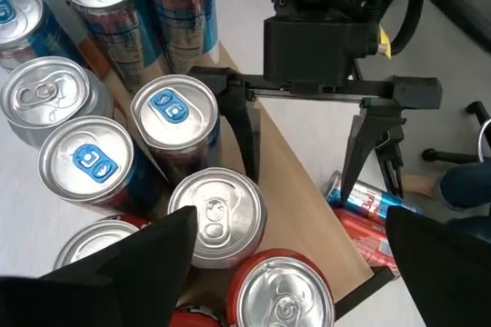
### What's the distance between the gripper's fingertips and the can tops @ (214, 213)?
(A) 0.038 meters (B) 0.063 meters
(B) 0.063 meters

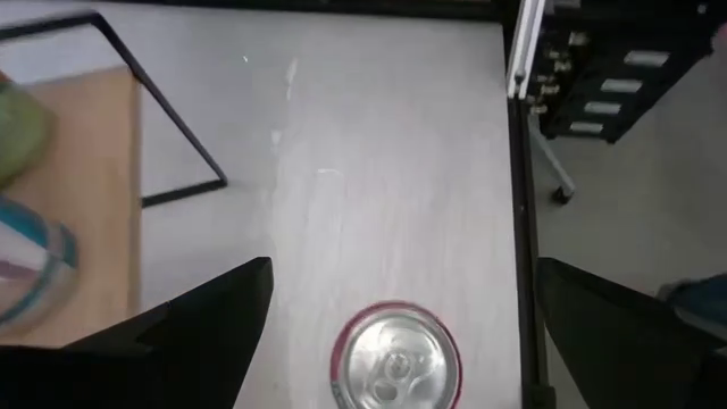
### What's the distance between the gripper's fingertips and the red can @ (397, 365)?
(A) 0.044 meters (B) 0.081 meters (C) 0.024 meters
(B) 0.081 meters

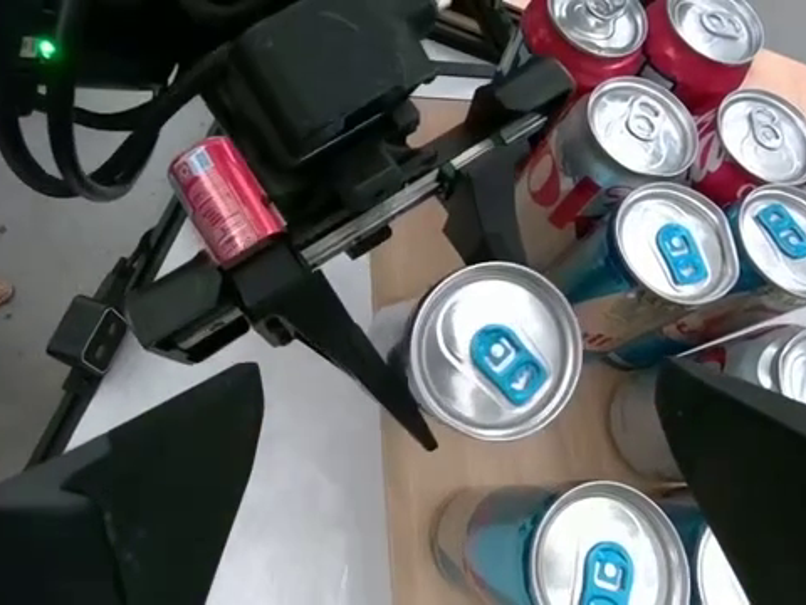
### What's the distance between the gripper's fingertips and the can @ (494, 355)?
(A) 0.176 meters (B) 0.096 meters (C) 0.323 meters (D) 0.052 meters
(D) 0.052 meters

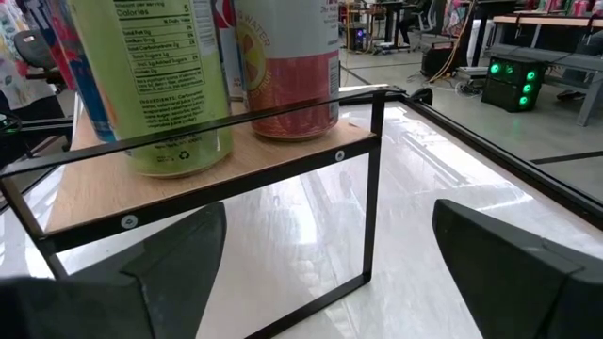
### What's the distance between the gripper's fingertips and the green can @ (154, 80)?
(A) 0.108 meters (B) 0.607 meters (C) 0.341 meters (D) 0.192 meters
(A) 0.108 meters

